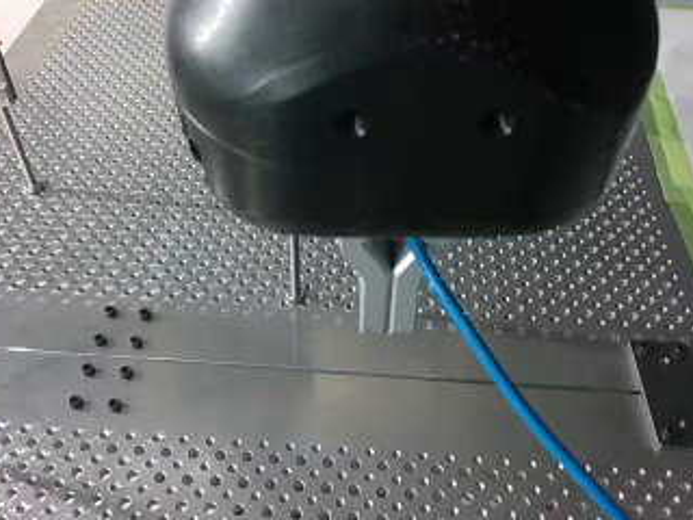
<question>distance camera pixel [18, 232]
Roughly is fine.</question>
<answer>632 mm.</answer>
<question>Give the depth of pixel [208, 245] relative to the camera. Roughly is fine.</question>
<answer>631 mm.</answer>
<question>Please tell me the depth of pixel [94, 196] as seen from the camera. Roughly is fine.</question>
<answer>672 mm.</answer>
